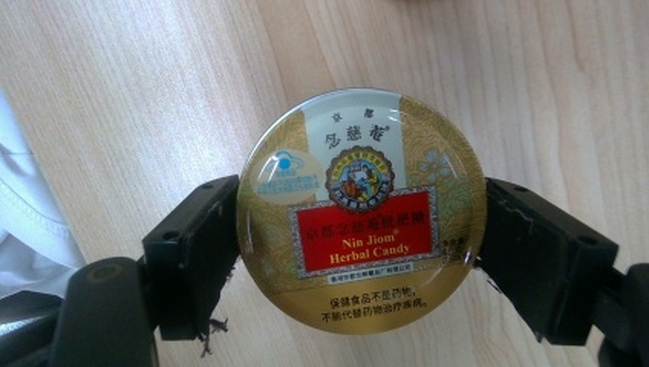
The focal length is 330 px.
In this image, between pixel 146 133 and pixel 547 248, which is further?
pixel 146 133

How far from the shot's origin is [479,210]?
85 mm

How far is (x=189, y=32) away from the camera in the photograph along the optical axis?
0.145m

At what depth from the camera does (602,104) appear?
0.542 feet

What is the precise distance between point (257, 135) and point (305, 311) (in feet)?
0.302

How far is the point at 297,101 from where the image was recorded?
154mm

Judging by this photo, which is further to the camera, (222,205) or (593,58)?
(593,58)

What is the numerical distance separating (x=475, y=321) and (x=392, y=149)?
0.150 m

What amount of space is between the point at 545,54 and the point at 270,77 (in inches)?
5.18

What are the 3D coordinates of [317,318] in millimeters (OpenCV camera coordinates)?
(-2, 36, 87)

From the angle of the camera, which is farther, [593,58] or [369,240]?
[593,58]

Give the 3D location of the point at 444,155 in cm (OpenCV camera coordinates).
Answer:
(2.9, -0.7, 8.1)

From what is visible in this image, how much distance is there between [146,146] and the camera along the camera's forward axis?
0.153 m

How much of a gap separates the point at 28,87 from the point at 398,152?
165 millimetres

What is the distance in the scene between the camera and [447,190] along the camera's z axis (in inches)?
3.26

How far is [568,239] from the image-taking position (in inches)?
2.56

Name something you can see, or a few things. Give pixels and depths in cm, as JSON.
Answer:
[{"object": "round gold candy tin", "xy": [363, 208], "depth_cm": 8.2}]

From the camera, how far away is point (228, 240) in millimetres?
86
